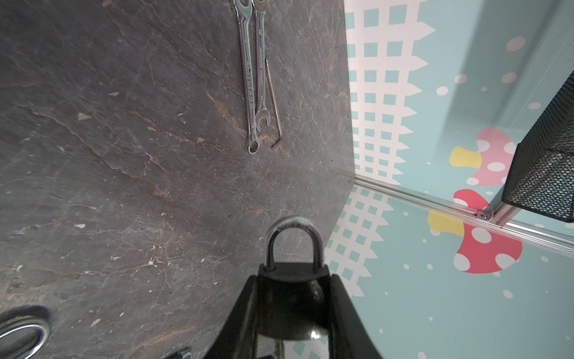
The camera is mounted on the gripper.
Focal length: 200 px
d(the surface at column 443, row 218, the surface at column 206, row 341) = 75.2cm
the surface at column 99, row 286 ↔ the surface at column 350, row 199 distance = 76.3cm
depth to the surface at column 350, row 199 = 81.7cm
